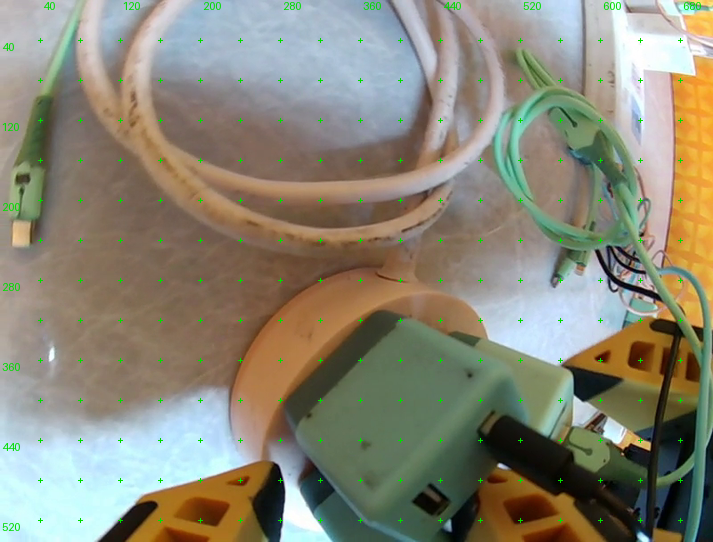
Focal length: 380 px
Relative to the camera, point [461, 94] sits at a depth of 136 millimeters.
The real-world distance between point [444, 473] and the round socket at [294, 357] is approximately 51 millimeters.
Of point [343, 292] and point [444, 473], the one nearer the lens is point [444, 473].
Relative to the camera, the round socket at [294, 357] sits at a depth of 98 millimeters.
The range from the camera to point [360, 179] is 122 millimeters.
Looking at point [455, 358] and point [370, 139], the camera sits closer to point [455, 358].
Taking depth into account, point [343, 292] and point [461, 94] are 96 millimeters apart.
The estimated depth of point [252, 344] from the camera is 114 millimeters.
